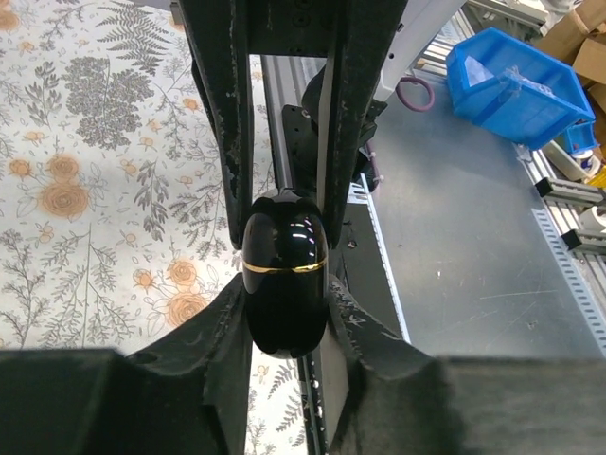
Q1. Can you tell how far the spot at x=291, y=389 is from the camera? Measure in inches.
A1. The spot at x=291, y=389 sits about 15.6 inches away.

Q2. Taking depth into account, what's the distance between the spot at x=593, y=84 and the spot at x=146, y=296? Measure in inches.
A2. Close to 138.8 inches.

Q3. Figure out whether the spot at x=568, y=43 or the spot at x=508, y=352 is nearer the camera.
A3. I'd say the spot at x=508, y=352.

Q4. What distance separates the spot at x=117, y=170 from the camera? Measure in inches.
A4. I'd say 17.7 inches.

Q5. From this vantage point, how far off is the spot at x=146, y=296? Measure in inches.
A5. 15.3 inches from the camera.

